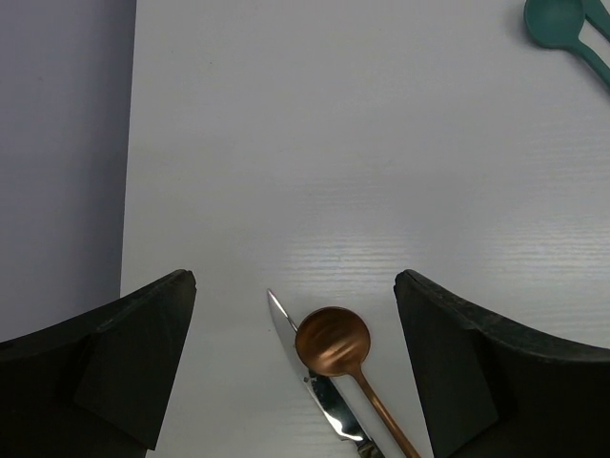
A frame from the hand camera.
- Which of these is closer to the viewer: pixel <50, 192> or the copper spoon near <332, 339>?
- The copper spoon near <332, 339>
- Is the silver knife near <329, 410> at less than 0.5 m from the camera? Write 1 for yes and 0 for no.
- 1
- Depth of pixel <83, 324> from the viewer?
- 8.9 cm
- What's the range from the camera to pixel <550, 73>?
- 26.0 cm
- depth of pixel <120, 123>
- 32.6 cm
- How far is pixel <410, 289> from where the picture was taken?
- 13.0 cm
